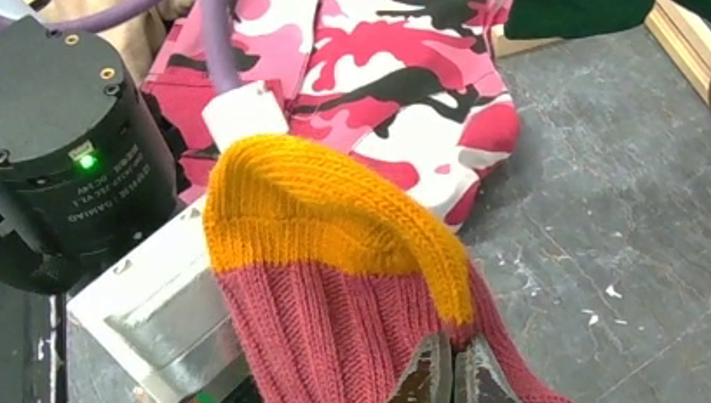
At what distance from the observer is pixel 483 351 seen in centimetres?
12.8

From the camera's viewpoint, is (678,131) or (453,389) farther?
(678,131)

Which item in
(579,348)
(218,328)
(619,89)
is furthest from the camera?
(619,89)

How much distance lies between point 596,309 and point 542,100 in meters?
0.187

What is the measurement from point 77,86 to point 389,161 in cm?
29.5

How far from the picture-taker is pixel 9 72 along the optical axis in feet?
0.814

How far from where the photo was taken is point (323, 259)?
6.25 inches

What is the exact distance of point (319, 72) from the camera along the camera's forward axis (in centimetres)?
57.5

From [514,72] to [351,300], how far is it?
48.0 cm

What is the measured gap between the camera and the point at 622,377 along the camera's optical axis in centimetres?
44.0

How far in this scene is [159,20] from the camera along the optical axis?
633mm

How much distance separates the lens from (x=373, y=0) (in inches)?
23.79

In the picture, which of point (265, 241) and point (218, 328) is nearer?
point (265, 241)

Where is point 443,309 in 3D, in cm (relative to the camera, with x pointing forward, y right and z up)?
(13.7, 1.6, -2.0)

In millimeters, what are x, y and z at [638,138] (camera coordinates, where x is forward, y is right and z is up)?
(548, 213, 48)

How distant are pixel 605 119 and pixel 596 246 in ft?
0.387

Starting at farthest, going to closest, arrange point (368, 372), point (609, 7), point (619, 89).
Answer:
point (619, 89)
point (609, 7)
point (368, 372)

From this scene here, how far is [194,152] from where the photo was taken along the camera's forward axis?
1.790 ft

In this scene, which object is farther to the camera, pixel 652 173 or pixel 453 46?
pixel 453 46

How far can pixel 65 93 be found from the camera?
24.0 cm

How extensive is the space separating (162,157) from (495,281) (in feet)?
0.929

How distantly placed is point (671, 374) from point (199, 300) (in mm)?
350

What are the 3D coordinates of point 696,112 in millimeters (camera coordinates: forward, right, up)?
(557, 263, 69)
